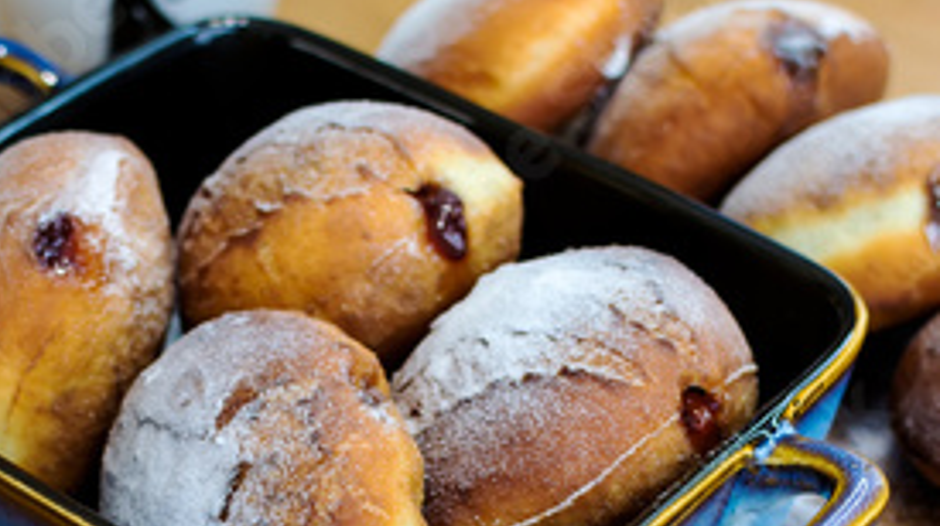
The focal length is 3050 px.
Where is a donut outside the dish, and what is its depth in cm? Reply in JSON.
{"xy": [736, 90], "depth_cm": 75.2}
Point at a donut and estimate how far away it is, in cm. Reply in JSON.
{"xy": [569, 408], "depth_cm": 64.8}
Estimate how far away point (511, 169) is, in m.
0.73
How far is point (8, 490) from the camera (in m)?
0.64
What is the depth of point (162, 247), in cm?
69.3
